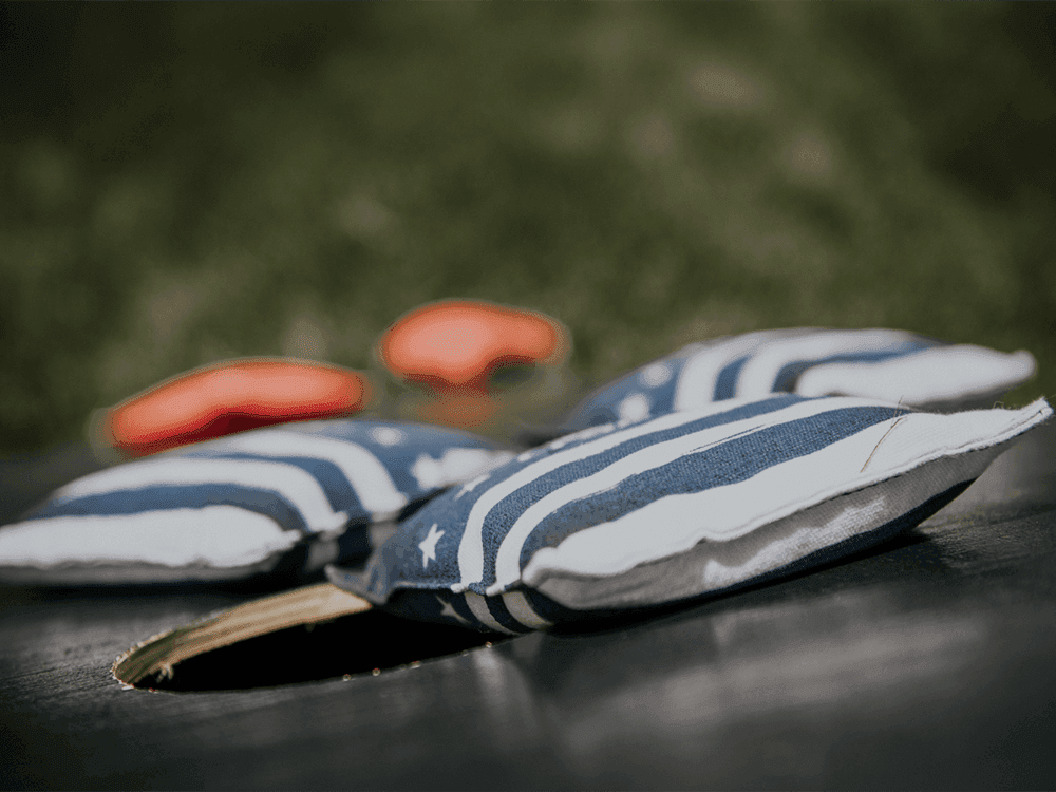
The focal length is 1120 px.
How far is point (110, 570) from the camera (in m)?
0.355
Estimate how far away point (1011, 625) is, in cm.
22.0
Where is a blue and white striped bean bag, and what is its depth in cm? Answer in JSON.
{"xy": [681, 506], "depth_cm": 24.0}
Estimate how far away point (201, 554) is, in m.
0.343
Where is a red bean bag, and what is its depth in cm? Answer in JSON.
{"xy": [229, 402], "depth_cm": 60.5}
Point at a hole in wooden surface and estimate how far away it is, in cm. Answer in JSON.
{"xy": [316, 655], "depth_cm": 30.5}
